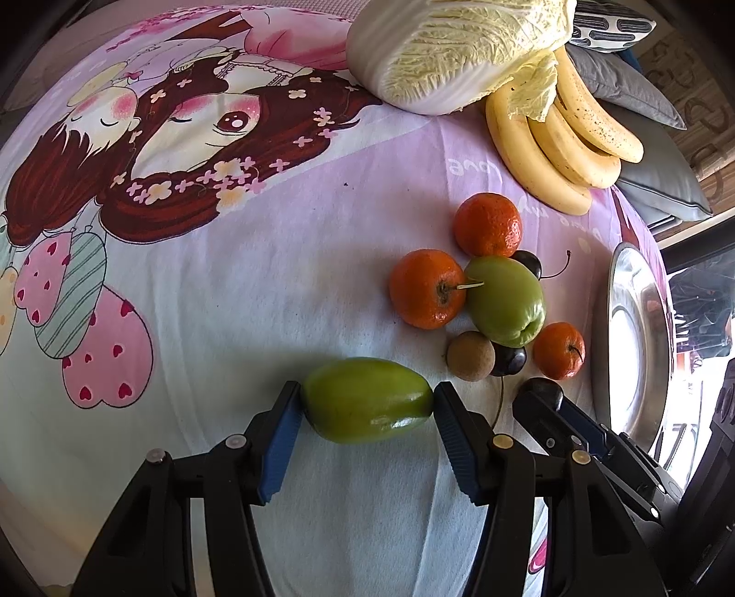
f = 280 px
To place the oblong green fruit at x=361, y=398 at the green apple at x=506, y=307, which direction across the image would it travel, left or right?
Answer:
Right
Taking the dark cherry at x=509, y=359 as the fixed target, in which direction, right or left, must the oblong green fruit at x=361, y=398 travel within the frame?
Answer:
Right
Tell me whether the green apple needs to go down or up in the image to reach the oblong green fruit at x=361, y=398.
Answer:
Down
